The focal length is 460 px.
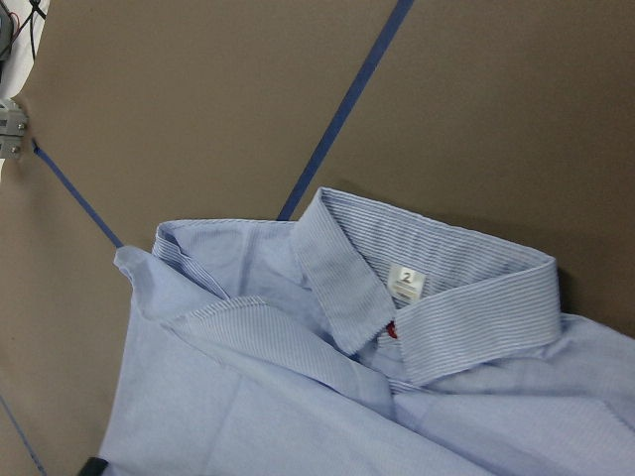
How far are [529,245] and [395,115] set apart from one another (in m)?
0.12

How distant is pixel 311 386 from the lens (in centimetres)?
32.9

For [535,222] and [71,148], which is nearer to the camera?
[535,222]

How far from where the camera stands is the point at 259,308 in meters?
0.35

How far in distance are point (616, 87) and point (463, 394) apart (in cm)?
19.7

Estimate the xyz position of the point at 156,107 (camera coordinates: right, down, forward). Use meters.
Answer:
(-0.154, -0.122, 0.435)

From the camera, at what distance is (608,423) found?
24.8 centimetres

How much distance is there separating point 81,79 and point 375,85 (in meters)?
0.35

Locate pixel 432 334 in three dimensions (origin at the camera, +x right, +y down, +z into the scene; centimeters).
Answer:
(7.1, 6.2, 28.8)

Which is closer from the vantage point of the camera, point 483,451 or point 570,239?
point 570,239

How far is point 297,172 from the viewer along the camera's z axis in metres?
0.35

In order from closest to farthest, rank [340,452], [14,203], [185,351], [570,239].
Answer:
[570,239], [340,452], [185,351], [14,203]

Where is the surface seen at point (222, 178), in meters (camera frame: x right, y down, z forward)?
(-0.083, -0.050, 0.397)

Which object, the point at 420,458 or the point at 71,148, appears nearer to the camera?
the point at 420,458

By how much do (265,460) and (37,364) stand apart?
412 mm

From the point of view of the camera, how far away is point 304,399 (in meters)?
0.33

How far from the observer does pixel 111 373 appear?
1.700 ft

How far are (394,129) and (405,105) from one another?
17 millimetres

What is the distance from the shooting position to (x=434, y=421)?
0.975ft

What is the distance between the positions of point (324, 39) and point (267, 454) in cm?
32.8

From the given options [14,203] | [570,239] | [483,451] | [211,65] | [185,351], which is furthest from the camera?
[14,203]

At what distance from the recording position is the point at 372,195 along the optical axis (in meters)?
0.32

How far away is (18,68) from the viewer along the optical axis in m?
0.77
